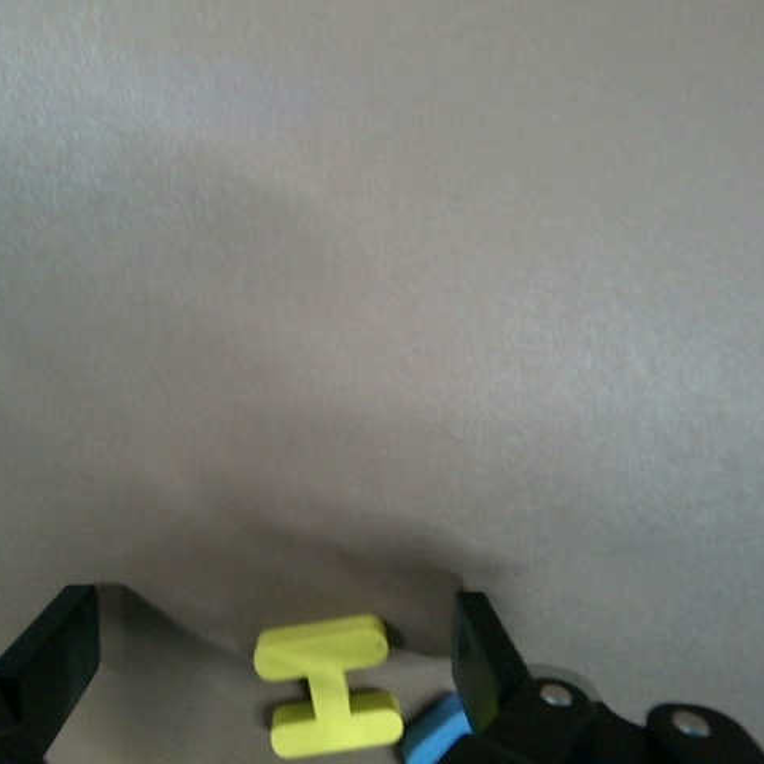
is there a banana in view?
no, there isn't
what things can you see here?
a yellow h- or i-shaped piece, part of a blue piece, black gripper fingers, a plain greyish surface
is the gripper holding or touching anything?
it doesn't look like it's gripping anything, though the right finger is right by a blue piece and may be touching it.
